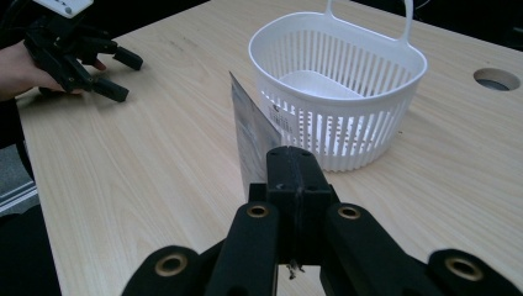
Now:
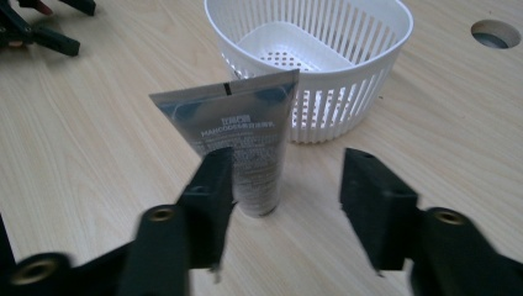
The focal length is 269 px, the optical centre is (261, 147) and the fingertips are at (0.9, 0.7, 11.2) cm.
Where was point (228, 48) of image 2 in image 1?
[269, 83]
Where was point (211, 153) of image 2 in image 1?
[270, 152]
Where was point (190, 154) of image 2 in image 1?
[226, 183]
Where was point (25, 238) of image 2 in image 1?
[69, 259]
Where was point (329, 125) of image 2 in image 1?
[357, 152]
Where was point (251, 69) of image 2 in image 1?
[290, 101]
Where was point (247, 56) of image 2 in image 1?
[288, 88]
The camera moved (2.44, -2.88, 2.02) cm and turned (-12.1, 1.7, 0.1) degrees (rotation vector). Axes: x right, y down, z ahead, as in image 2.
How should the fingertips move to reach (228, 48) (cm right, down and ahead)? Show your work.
Same point in image 1: (269, 83)
Lens distortion: small
With the camera's turn undone = (269, 83) rotated by (12.1, -1.7, -0.1) degrees = (261, 19)
Parallax in x = 261 - 228 = 33 px
Pixels from centre = 261 - 261 = 0 px
Depth = (focal length * move right - pixels from centre * move ahead) / parallax = (269 * 2.44 - 0 * 2.02) / 33 = (656.36 - 0) / 33 = 656.36 / 33 = 19.9 cm
Right of the camera = (x - centre x) * depth / focal length = (228 - 261) * 19.9 / 269 = -2.4 cm
Down from the camera = (y - centre y) * depth / focal length = (48 - 147) * 19.9 / 269 = -7.3 cm
Offset = (right, down, depth) - fingertips = (-2.4, -7.3, 19.9) - (0.9, 0.7, 11.2) = (-3.3, -8.0, 8.7) cm
If I closed now, would that point be between the fingertips? no
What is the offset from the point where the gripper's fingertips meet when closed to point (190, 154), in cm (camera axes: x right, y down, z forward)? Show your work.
Same point in image 1: (226, 183)
Lens distortion: small
With the camera's turn undone = (226, 183) rotated by (12.1, -1.7, -0.1) degrees = (218, 126)
Parallax in x = 218 - 190 = 28 px
Pixels from centre = 218 - 261 = -43 px
Depth = (focal length * move right - pixels from centre * move ahead) / parallax = (269 * 2.44 - (-43) * 2.02) / 28 = (656.36 - (-86.86)) / 28 = 743.22 / 28 = 26.5 cm
Right of the camera = (x - centre x) * depth / focal length = (190 - 261) * 26.5 / 269 = -7.0 cm
Down from the camera = (y - centre y) * depth / focal length = (154 - 147) * 26.5 / 269 = 0.7 cm
Offset = (right, down, depth) - fingertips = (-7.0, 0.7, 26.5) - (0.9, 0.7, 11.2) = (-7.9, 0.0, 15.3) cm
If I closed now, would that point be between the fingertips? no
